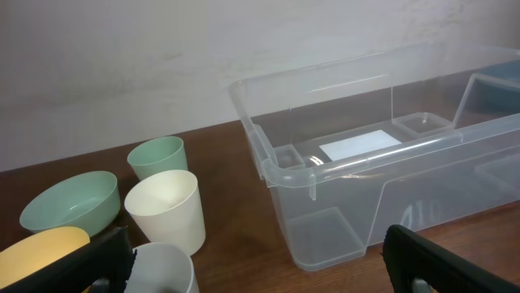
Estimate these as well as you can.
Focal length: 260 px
Question: What is the lateral distance, with direction, from the gripper tips to the yellow bowl located at (44, 247) in centimetres? Round it. Spell it out.
Answer: Left by twenty-five centimetres.

Question: How much do I need to move up or down, in my own frame, to center the gripper on the yellow bowl located at (44, 247) in centimetres? Round it. Spell it out.
Answer: Down by seventeen centimetres.

Question: which way to nudge the arm for the pale green bowl located at (80, 203), left or right
Answer: Left.

